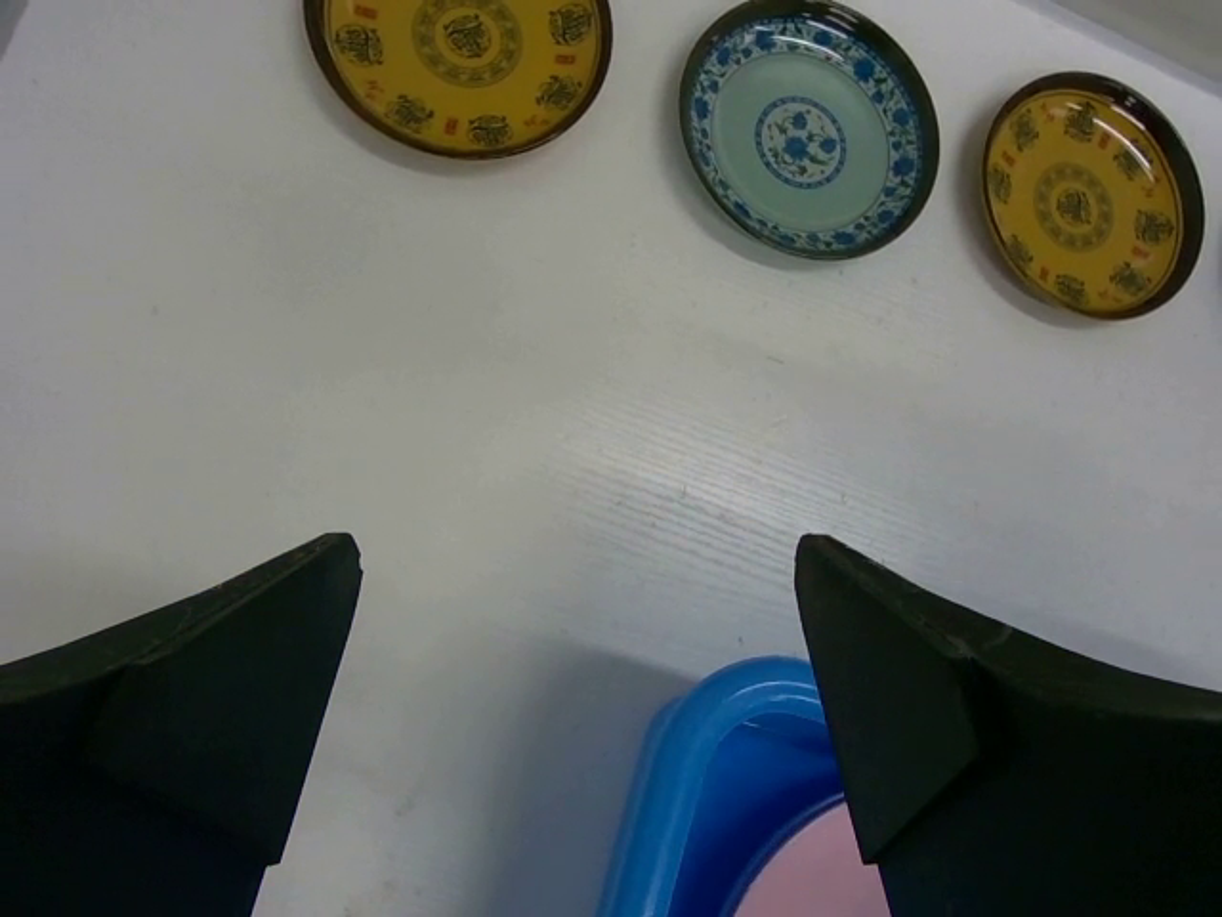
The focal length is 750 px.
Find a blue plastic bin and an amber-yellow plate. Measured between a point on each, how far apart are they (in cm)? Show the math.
Blue plastic bin: pixel (736, 768), depth ~ 36.4 cm
Amber-yellow plate: pixel (1093, 186), depth ~ 44.6 cm
Difference in the image plane ~ 39.2 cm
Depth difference = 44.6 - 36.4 = 8.2 cm
Straight-line distance = sqrt(difference in the image plane**2 + depth difference**2) = sqrt(39.2**2 + 8.2**2) = 40.0 cm
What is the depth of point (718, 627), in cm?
37.4
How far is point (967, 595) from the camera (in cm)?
40.4
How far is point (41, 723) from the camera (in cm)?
6.5
